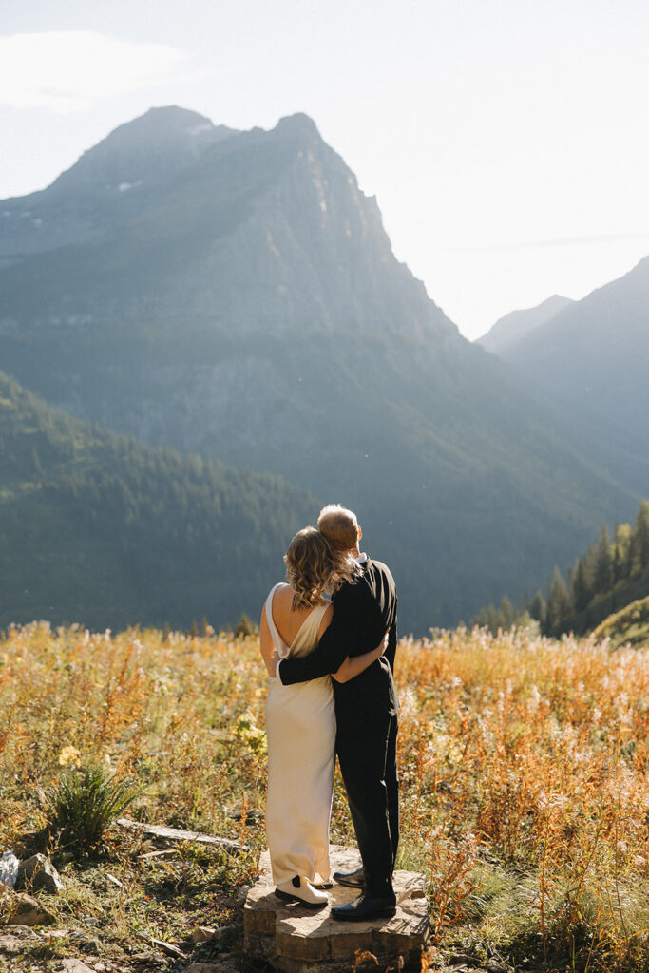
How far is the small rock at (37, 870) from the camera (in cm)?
410.5
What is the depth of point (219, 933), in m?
3.922
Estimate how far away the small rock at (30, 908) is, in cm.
388.9
